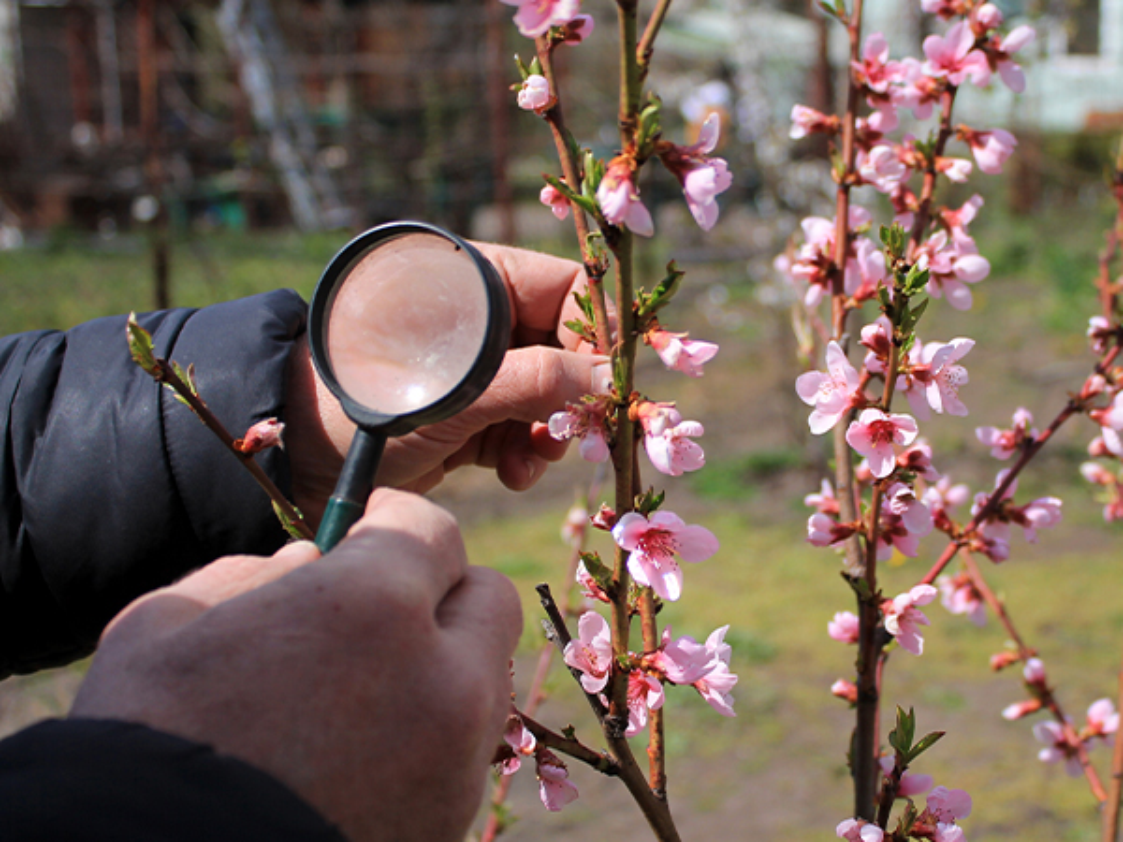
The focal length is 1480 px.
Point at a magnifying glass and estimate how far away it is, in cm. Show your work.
Position in the image: (403, 343)
Opposite edges: (328, 549), (444, 231)
Size in pixels = sqrt((444 - 328)**2 + (549 - 231)**2) = 338 px
Actual size ~ 12.0 cm
Distance = focal length * actual size / size in pixels = 1480 * 12.0 / 338 = 52.5 cm
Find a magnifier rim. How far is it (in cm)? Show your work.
Position in the image: (466, 382)
Opposite edges: (320, 277), (491, 380)
Size in pixels = sqrt((491 - 320)**2 + (380 - 277)**2) = 200 px
Actual size ~ 6.6 cm
Distance = focal length * actual size / size in pixels = 1480 * 6.6 / 200 = 48.8 cm
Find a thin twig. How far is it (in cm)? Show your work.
Position in the image: (573, 186)
Opposite edges: (543, 36), (607, 350)
Size in pixels = sqrt((607 - 543)**2 + (350 - 36)**2) = 320 px
Actual size ~ 10.8 cm
Distance = focal length * actual size / size in pixels = 1480 * 10.8 / 320 = 50.0 cm
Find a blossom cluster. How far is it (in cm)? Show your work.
Position in the image: (654, 668)
Opposite edges: (566, 655), (736, 680)
Size in pixels = sqrt((736 - 566)**2 + (680 - 655)**2) = 172 px
Actual size ~ 5.8 cm
Distance = focal length * actual size / size in pixels = 1480 * 5.8 / 172 = 49.9 cm
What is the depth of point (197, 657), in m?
0.404
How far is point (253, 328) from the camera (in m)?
0.651
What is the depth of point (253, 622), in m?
0.408
